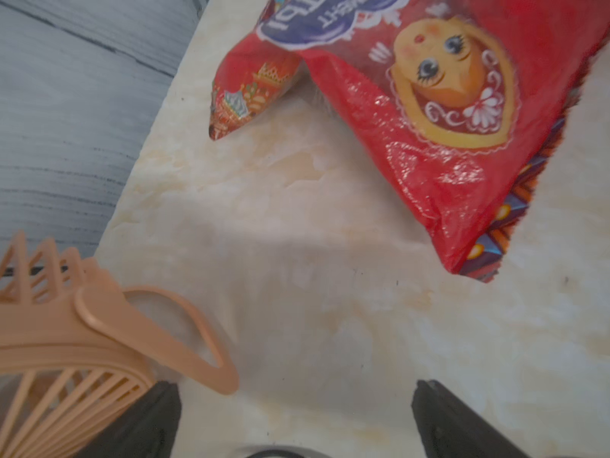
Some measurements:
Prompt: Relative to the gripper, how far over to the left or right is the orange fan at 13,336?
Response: Left: 3.0 in.

